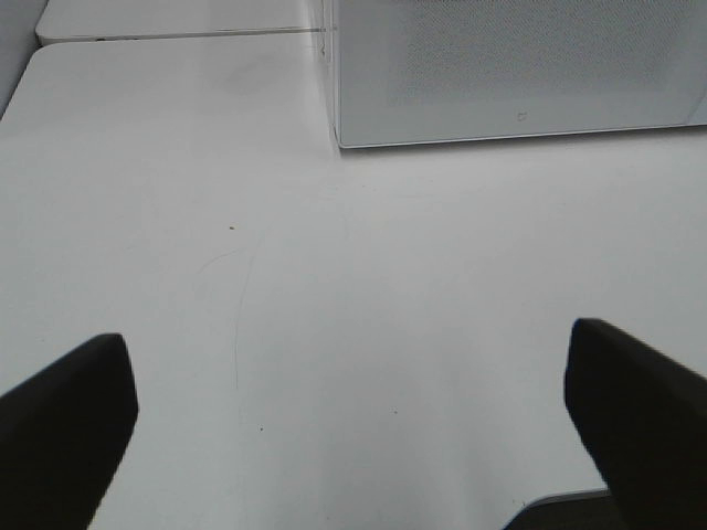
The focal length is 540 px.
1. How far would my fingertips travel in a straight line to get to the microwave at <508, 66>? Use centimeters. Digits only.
42.3
